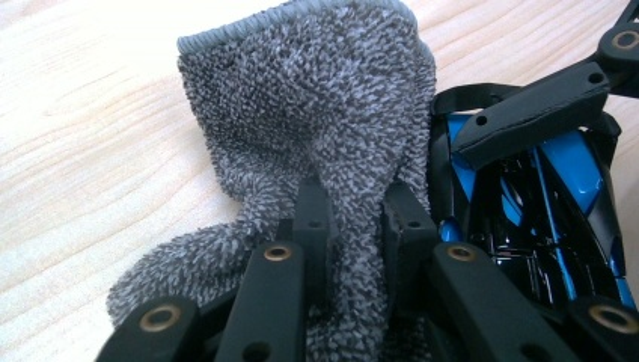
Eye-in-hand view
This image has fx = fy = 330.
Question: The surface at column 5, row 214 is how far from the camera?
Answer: Estimated at 11.6 cm.

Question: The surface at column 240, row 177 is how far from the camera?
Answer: Estimated at 10.0 cm.

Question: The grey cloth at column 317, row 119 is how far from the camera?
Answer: Estimated at 7.9 cm.

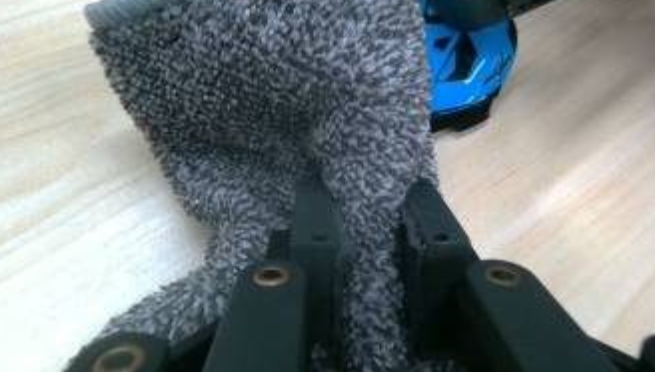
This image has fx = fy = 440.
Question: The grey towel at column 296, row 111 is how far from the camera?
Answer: Estimated at 8.4 cm.

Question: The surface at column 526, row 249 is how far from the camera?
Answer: Estimated at 14.8 cm.

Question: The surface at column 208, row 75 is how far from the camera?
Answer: Estimated at 8.7 cm.

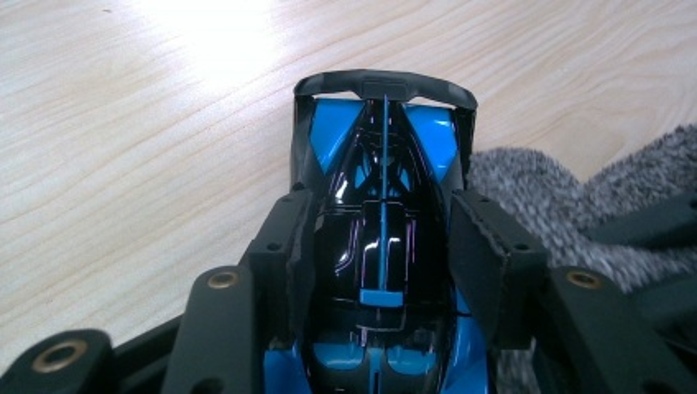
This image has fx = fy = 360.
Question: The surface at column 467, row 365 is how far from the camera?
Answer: Estimated at 8.2 cm.

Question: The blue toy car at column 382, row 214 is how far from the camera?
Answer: Estimated at 9.0 cm.

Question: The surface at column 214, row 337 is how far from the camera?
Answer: Estimated at 5.4 cm.

